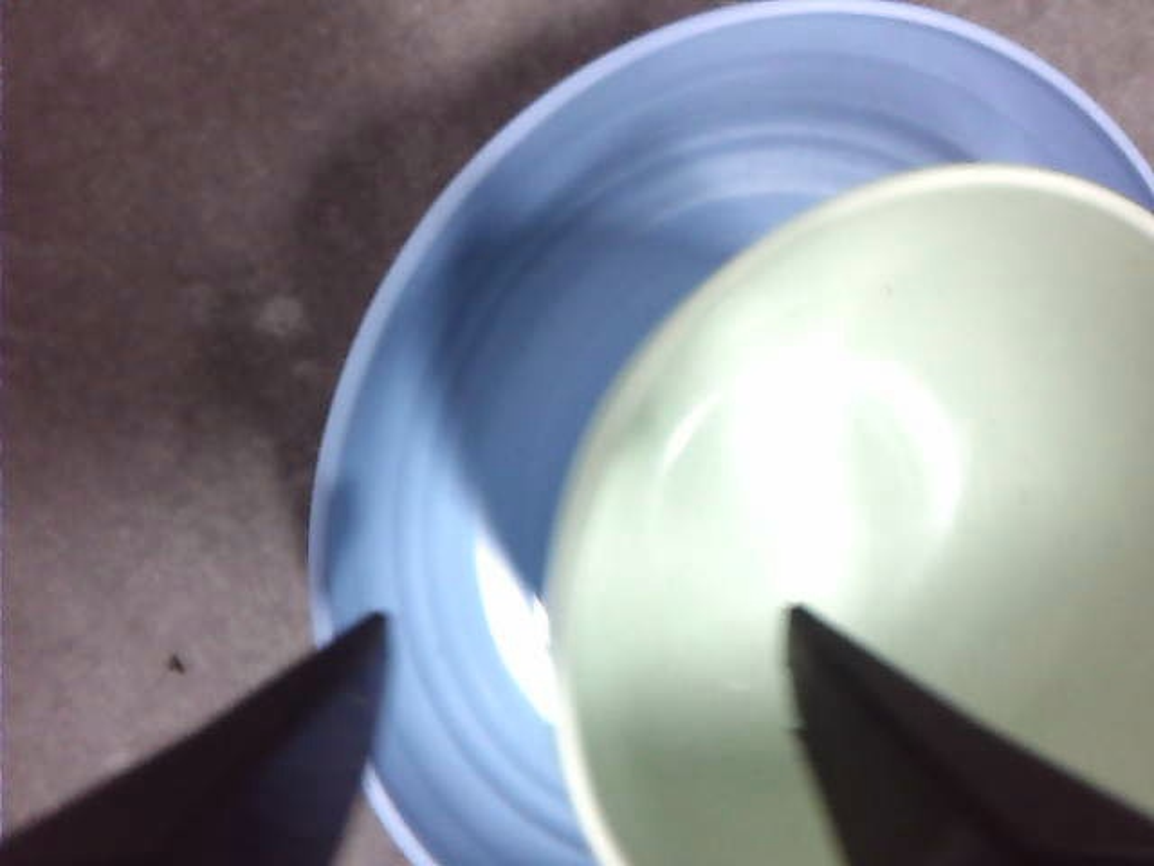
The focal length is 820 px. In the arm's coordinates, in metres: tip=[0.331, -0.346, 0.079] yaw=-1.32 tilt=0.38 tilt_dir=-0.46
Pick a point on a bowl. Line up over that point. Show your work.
Bowl: pixel (866, 469)
Spot straight below the gripper: (561, 590)
Error right in the image ≈ 0.074 m
Error up in the image ≈ 0.017 m
Image right, in the arm's axes = (cos(yaw), sin(yaw)) = (cos(-1.32), sin(-1.32)) = (0.248, -0.969)
Image up, in the arm's axes = (-sin(yaw), cos(yaw)) = (0.969, 0.248)
Move = error right × image right + error up × image up = 0.074 × (0.248, -0.969) + 0.017 × (0.969, 0.248) = (0.035, -0.067) m
New position = tip + move = (0.331, -0.346) + (0.035, -0.067) = (0.366, -0.413) m
Length of the move = √(0.035² + (-0.067)²) = 0.076 m
Lined up before the move (within 0.02 m)? 0.076 ≥ 0.02, so no
